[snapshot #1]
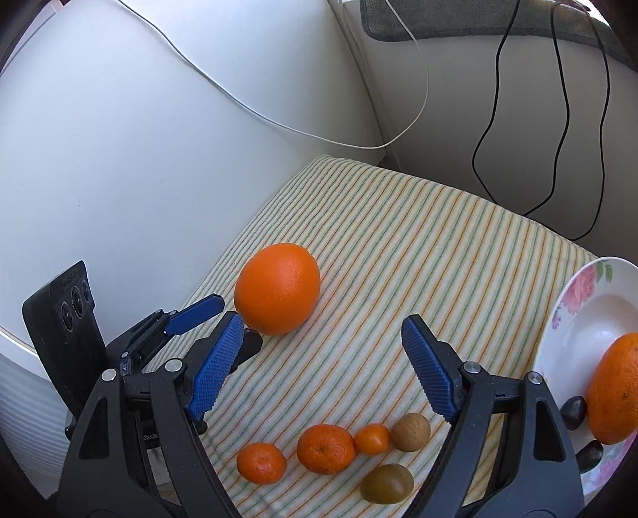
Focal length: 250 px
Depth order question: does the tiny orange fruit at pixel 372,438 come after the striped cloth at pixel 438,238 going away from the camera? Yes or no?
No
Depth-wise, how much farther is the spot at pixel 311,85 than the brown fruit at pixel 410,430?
0.168 metres
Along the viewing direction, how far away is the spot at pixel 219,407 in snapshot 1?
0.178 metres
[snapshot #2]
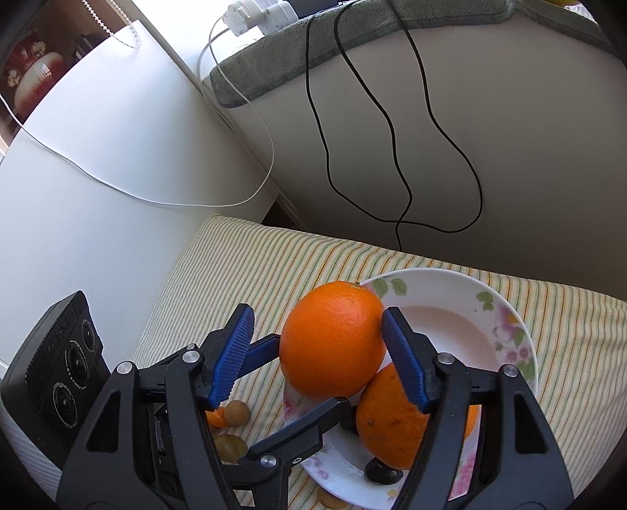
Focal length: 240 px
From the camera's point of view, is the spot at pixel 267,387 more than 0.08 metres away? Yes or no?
Yes
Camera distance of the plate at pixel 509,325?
0.111 metres
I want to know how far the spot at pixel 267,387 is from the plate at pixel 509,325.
0.204 metres
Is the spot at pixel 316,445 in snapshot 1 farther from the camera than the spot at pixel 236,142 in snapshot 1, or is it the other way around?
The spot at pixel 236,142 in snapshot 1
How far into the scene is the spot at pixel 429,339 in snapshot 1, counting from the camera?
0.082 metres
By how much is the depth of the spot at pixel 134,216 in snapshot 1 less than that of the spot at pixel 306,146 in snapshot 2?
0.144 metres
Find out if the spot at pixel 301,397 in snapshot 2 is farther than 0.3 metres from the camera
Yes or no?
No
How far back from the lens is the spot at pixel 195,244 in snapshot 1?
0.263 metres
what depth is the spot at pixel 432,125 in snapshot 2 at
0.214 metres
